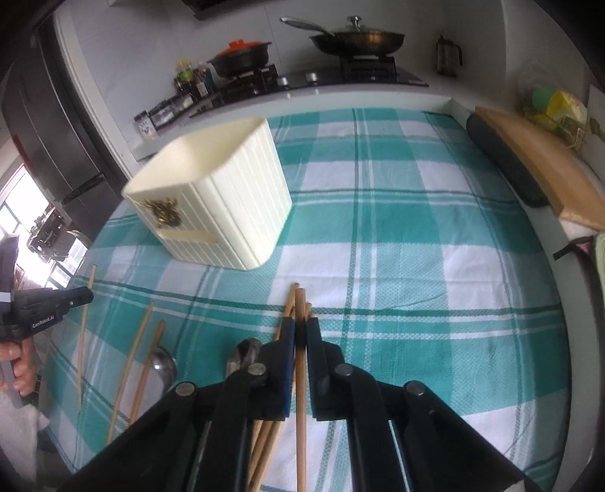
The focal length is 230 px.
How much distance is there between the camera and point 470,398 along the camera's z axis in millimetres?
130

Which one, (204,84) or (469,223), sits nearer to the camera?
(469,223)

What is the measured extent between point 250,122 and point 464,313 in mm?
301

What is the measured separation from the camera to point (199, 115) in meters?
0.603

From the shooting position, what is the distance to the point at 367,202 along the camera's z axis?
0.281m

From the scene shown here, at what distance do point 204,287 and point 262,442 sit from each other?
18.2cm

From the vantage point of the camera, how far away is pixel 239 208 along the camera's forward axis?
196mm

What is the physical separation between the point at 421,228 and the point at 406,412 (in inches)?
9.10

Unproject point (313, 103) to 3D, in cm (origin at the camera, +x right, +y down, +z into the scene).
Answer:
(3.7, -38.7, 47.2)

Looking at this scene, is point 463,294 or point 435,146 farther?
point 435,146

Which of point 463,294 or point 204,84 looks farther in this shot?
point 204,84

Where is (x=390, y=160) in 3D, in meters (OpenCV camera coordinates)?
(0.147, -0.162, 0.326)

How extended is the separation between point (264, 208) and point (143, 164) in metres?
0.787

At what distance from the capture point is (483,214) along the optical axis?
22.9 centimetres

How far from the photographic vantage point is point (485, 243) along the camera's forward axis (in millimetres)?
207

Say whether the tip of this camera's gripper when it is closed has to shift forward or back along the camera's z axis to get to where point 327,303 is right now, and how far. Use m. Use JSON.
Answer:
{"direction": "forward", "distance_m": 0.087}

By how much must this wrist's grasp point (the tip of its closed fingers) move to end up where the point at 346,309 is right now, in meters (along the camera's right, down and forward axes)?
(0.043, 0.008, 0.079)

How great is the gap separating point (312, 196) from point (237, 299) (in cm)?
17.0

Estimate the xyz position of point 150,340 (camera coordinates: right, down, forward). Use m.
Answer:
(-0.180, 0.096, 0.229)

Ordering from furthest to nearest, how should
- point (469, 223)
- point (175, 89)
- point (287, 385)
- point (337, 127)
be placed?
1. point (175, 89)
2. point (337, 127)
3. point (469, 223)
4. point (287, 385)

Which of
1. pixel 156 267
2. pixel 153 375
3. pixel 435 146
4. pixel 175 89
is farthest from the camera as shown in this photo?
pixel 175 89

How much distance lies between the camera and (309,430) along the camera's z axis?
152mm

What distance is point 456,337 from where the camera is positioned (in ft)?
0.542

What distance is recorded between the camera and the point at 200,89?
2.645 feet

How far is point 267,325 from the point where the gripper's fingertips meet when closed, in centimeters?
9.5

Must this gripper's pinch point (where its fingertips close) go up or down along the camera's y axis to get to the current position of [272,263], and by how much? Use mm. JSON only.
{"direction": "up", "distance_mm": 34}

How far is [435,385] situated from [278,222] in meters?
0.234
